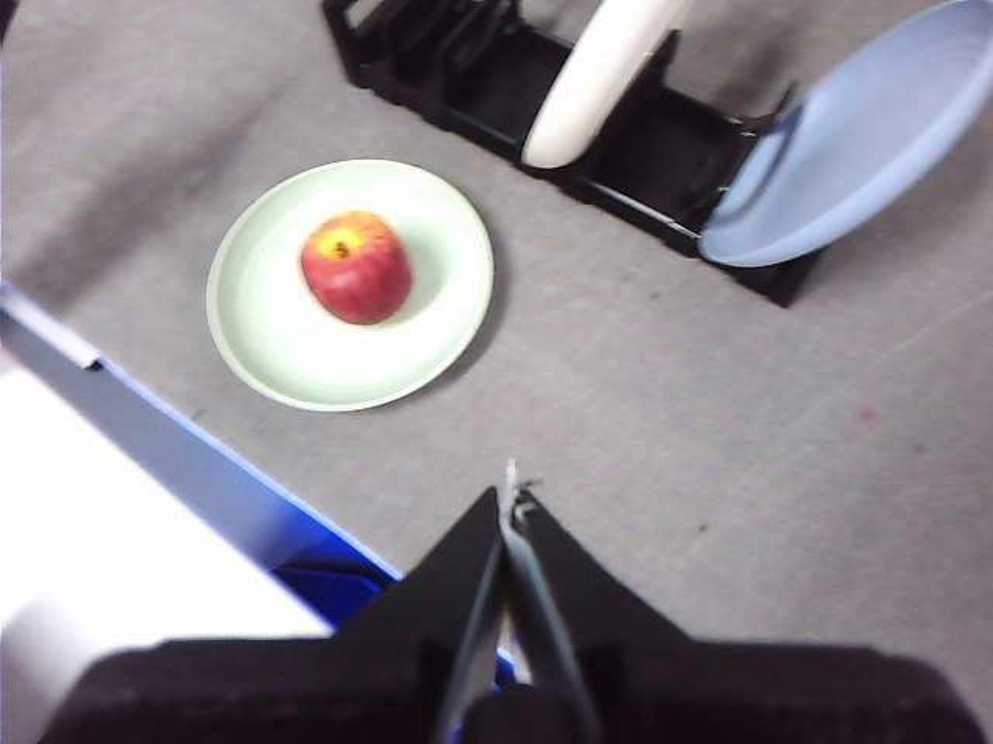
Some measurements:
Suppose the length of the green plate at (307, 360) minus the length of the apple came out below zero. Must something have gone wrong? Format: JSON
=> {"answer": "yes"}
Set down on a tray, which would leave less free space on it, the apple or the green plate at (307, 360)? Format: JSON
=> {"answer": "the green plate"}
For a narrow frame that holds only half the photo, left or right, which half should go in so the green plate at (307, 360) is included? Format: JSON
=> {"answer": "left"}
